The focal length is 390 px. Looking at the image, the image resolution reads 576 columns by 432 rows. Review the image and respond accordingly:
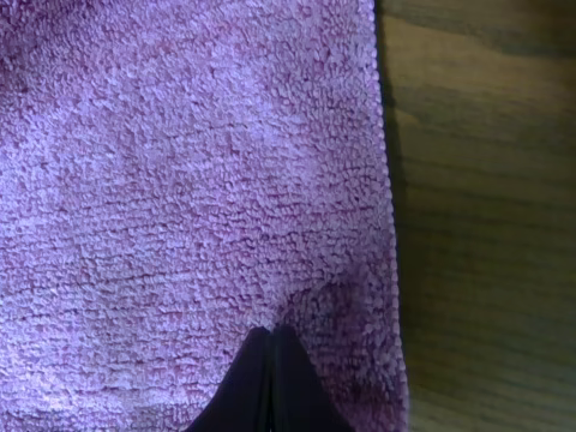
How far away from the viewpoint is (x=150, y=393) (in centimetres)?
10.7

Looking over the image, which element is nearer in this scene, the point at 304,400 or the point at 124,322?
the point at 304,400

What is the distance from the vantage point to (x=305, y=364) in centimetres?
7.3

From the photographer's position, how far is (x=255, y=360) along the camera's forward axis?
0.074 meters

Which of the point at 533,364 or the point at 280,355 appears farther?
the point at 533,364

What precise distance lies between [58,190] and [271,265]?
0.066 m

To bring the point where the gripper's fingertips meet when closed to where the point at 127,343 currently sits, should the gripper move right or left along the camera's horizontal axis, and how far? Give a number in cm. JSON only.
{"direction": "left", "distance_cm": 4.0}

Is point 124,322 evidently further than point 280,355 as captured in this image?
Yes

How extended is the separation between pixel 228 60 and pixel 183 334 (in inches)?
2.94

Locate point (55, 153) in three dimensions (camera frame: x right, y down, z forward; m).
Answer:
(-0.068, -0.018, 0.109)

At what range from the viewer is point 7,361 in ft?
0.372

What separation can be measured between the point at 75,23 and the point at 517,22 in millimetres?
115

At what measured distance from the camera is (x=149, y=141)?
105 millimetres

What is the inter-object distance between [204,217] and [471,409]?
8.5 centimetres

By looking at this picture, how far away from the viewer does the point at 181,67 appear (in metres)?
0.103

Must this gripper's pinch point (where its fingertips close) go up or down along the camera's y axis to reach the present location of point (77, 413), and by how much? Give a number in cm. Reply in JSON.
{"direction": "down", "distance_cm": 2.4}

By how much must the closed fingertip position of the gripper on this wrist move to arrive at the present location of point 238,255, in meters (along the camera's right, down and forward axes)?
(-0.008, -0.024, 0.008)

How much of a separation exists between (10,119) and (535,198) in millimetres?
145

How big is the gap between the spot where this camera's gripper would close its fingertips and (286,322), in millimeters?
11

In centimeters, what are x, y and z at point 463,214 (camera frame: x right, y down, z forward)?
(4.3, 0.0, 9.9)

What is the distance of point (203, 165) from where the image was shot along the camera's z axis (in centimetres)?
10.4

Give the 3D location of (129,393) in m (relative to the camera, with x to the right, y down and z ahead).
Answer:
(-0.045, 0.050, 0.108)

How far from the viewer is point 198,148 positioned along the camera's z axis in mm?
104

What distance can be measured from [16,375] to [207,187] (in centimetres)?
8.3

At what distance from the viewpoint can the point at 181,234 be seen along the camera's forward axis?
0.105 m
